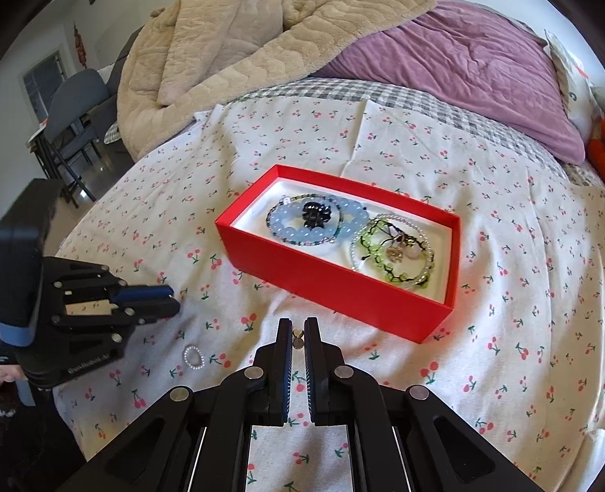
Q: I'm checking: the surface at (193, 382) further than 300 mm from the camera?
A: no
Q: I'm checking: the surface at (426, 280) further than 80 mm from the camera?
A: yes
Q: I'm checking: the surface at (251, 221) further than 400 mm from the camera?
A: no
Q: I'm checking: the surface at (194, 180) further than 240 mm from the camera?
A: yes
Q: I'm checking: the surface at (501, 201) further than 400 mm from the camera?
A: no
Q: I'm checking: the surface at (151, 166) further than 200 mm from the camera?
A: yes
